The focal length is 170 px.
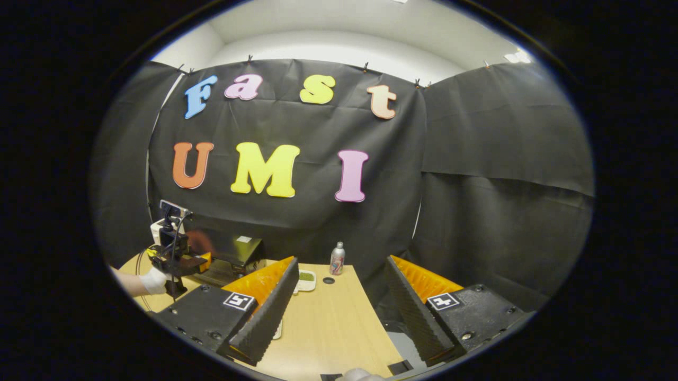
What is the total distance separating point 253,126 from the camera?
766 millimetres

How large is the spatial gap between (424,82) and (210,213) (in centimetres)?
176.9

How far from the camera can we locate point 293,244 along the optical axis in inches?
33.14

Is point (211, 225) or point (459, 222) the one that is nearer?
point (459, 222)

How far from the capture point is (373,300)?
0.95 m

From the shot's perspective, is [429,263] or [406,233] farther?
[406,233]

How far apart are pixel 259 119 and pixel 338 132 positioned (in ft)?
1.47

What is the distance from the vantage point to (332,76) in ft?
2.63

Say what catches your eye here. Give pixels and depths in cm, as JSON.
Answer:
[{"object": "oven", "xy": [235, 254], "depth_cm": 46.4}]

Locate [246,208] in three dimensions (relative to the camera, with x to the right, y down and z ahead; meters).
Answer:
(-0.494, 0.085, 0.789)

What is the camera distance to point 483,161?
1.687ft

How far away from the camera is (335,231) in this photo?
0.86 metres

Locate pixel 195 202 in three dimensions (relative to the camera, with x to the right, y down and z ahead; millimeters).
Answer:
(-852, 53, 717)

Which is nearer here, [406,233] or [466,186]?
[466,186]

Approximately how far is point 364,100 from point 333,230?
85.1 cm

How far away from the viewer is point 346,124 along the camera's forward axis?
32.82 inches

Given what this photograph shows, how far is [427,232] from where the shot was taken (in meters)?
0.78

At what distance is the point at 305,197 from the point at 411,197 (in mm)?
569
